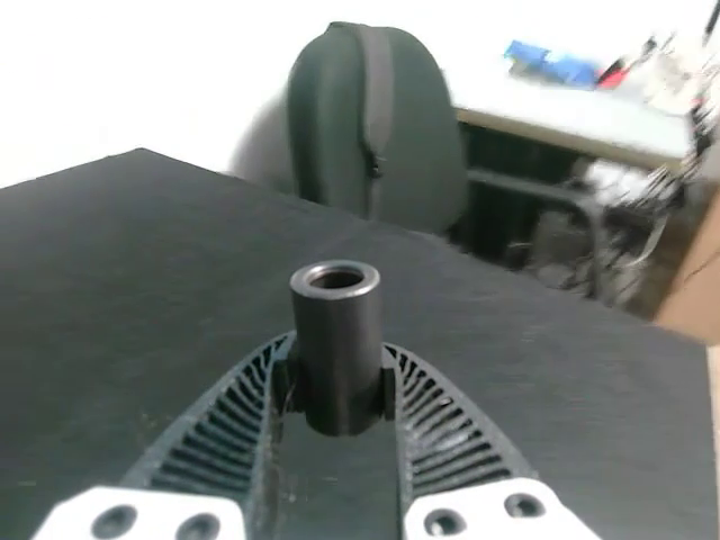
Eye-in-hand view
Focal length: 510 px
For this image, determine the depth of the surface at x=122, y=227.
438 mm or so.
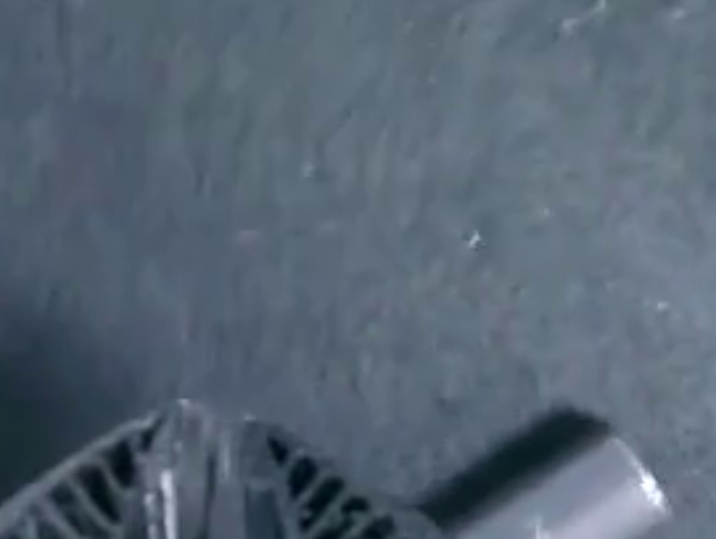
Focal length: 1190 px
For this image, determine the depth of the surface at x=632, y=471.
180 mm or so.
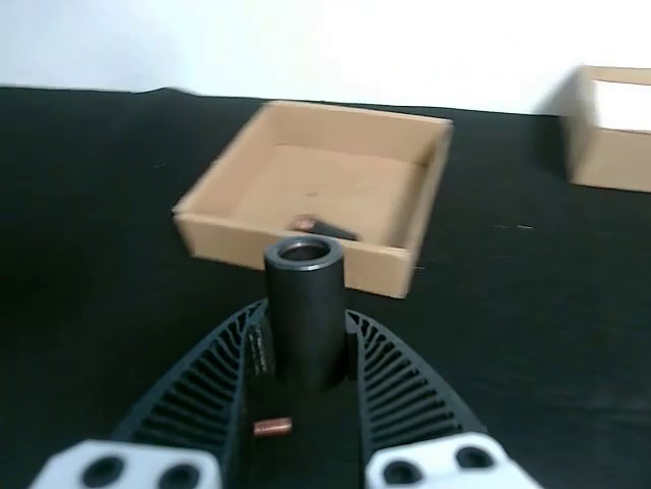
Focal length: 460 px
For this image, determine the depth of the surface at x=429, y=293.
298 mm or so.
